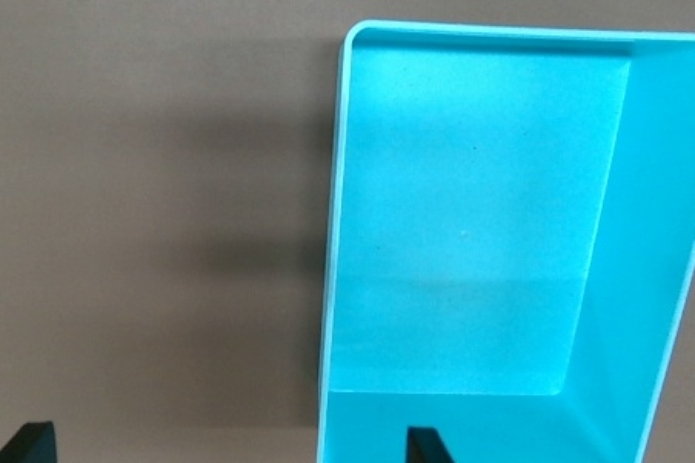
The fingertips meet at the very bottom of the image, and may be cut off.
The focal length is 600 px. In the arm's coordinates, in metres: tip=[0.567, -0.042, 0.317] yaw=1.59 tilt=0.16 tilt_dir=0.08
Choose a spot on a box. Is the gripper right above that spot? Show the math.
Box: at (641, 239)
Going straight down, the gripper lands at: (253, 191)
Error right in the picture ~ 0.285 m
Error up in the picture ~ -0.027 m
Picture right, in the arm's axes = (cos(yaw), sin(yaw)) = (cos(1.59), sin(1.59)) = (-0.019, 1.000)
Picture up, in the arm's axes = (-sin(yaw), cos(yaw)) = (-1.000, -0.019)
Move = error right * picture right + error up * picture up = 0.285 * (-0.019, 1.000) + (-0.027) * (-1.000, -0.019) = (0.022, 0.286) m
Goal = tip + move = (0.567, -0.042) + (0.022, 0.286) = (0.589, 0.244) m
Length of the move = sqrt(0.022**2 + 0.286**2) = 0.287 m
Lined up (within 0.02 m)? 0.287 >= 0.02, so no
